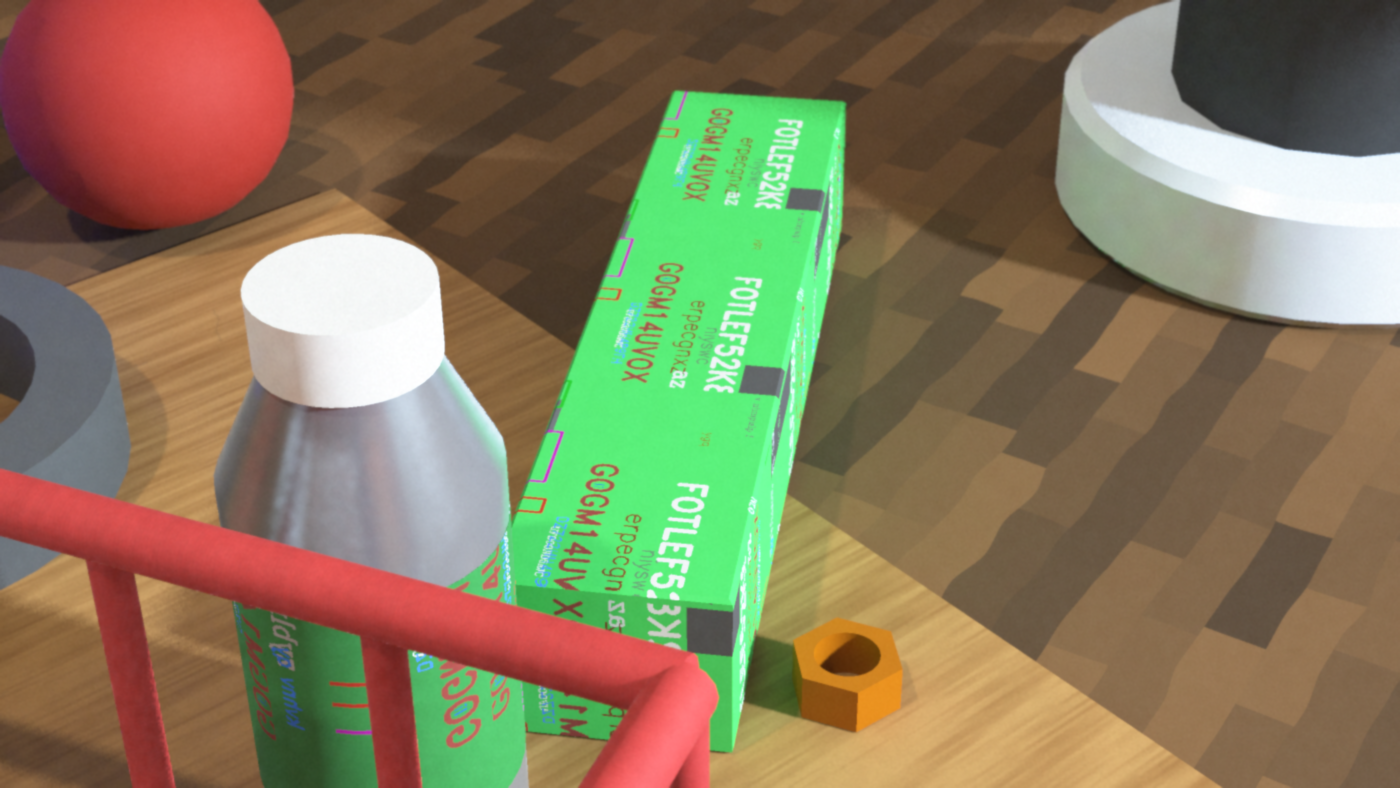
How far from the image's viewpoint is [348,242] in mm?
345

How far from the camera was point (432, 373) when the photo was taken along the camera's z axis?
0.337m

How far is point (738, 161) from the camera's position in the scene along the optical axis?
52.5 cm

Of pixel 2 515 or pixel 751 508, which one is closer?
pixel 2 515

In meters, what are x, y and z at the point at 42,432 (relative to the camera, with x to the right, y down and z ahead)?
(-0.137, 0.008, 0.455)

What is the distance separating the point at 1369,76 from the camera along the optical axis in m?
0.523

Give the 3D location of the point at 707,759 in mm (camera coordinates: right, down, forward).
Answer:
(1, 49, 290)

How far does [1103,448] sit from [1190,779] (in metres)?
0.109

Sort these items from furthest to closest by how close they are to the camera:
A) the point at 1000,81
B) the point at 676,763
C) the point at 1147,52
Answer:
1. the point at 1000,81
2. the point at 1147,52
3. the point at 676,763

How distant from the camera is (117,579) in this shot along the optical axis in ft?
1.033

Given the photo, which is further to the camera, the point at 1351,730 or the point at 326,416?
the point at 1351,730

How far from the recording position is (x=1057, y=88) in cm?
64.7

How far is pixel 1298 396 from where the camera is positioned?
0.511m

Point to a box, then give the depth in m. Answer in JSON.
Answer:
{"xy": [687, 398], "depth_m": 0.440}

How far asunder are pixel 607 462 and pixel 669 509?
0.020 meters

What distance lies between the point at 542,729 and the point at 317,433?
0.102m

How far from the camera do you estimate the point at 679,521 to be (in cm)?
40.6

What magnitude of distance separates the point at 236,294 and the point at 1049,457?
20.7cm
